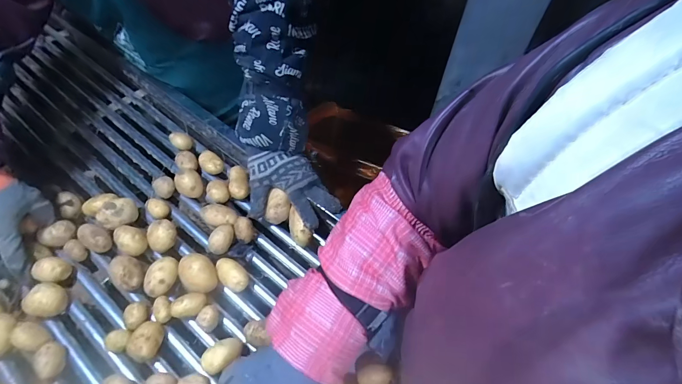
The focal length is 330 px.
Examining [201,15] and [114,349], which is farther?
[201,15]

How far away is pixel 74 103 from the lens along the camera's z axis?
27.50 inches

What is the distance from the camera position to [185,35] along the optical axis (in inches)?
23.24

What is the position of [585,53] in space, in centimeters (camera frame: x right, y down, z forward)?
(12.4, -7.0, 17.0)

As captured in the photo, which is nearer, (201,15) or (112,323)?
(112,323)

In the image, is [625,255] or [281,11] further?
[281,11]

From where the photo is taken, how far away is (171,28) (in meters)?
0.579

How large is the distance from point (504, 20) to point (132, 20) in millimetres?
580

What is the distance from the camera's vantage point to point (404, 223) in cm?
33.9

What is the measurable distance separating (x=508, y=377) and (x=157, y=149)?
26.61 inches

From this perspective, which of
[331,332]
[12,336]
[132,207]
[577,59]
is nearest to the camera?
[577,59]

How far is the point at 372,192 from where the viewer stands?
36.1cm

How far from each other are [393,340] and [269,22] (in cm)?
45.4

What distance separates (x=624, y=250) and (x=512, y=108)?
11.1 centimetres

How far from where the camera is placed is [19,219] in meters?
0.454

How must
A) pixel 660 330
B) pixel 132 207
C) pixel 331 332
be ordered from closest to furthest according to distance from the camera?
pixel 660 330 < pixel 331 332 < pixel 132 207

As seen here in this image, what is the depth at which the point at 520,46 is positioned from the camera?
0.468m

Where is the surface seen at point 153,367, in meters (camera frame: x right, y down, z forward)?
(-0.246, 0.230, 0.440)

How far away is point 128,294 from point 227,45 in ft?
1.454

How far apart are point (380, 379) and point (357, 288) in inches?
6.07

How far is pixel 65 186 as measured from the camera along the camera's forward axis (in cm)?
57.0

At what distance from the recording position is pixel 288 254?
1.812ft

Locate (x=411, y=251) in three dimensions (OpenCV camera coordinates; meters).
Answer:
(0.071, 0.060, 0.339)
